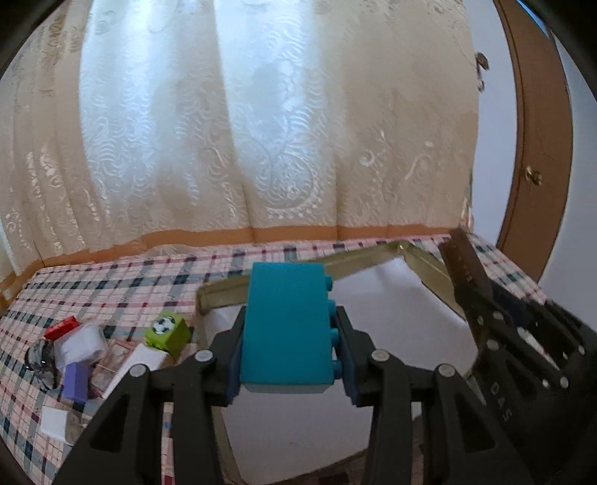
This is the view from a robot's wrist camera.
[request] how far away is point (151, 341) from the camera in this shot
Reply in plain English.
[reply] The camera is separated from point (151, 341) by 184 mm.
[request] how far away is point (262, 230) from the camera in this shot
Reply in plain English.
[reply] The camera is separated from point (262, 230) by 391 mm.
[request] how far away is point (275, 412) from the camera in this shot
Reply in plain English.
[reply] The camera is separated from point (275, 412) by 151 mm.
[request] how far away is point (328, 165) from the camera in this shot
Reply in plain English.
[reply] The camera is separated from point (328, 165) by 330 mm.
